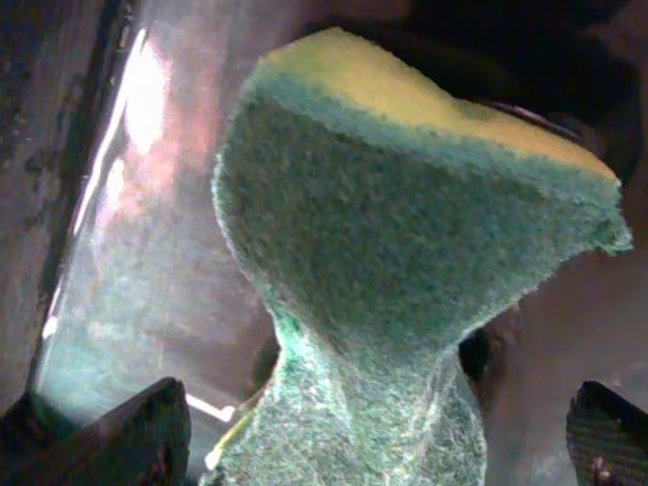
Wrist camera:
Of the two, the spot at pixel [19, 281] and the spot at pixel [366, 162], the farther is the spot at pixel [19, 281].
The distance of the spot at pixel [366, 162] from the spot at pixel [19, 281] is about 0.096 m.
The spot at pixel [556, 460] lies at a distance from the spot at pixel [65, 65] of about 0.153 m.
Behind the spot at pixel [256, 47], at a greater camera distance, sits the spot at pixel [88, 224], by 0.032 m.
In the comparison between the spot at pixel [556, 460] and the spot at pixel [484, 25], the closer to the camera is the spot at pixel [484, 25].
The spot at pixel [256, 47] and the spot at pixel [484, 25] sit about 0.043 m from each other.
